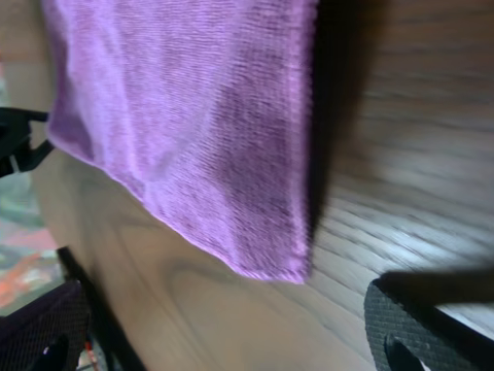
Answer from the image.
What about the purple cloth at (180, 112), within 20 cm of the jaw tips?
yes
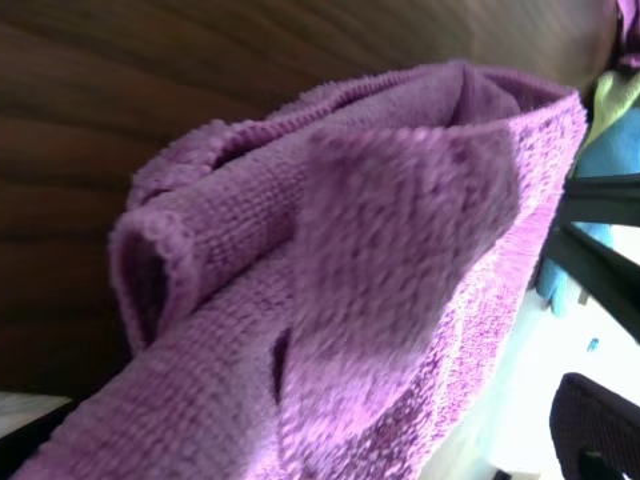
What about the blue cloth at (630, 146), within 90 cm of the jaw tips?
yes
